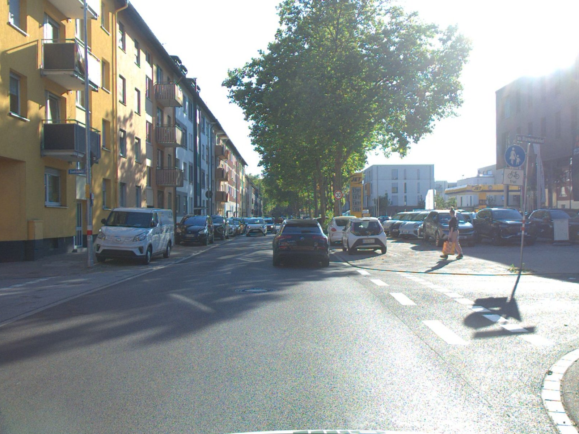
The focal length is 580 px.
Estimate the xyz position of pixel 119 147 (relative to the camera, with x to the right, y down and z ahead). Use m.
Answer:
(-9.14, -3.59, 31.70)

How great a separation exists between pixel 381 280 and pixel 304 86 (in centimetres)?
1948

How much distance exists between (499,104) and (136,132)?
36245 mm

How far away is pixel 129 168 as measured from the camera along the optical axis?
33.5m

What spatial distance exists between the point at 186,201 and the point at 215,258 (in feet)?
99.3

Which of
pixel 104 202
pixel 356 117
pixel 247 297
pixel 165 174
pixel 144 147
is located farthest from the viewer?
pixel 165 174

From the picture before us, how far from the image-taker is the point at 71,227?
24.5 metres

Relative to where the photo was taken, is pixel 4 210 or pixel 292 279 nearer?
pixel 292 279

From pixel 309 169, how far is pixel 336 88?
953 inches

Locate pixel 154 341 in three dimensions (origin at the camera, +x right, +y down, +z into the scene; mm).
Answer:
(-1621, 1428, 7082)

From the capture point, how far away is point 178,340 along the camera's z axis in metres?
7.10

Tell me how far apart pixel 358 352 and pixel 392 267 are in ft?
37.3

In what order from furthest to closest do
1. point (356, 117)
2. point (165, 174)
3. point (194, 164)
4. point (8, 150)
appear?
point (194, 164) → point (165, 174) → point (356, 117) → point (8, 150)

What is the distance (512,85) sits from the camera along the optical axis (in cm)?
5255

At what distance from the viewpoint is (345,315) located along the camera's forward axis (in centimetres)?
878

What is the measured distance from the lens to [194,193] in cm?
5622

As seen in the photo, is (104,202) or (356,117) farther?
(356,117)

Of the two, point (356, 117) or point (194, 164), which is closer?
point (356, 117)

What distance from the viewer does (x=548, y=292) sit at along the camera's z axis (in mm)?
10821

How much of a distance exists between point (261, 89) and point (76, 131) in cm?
1709

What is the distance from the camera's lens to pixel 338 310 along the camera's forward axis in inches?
363

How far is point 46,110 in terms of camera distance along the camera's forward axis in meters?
22.4

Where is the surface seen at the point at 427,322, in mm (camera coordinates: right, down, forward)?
(1962, 1436, 8256)
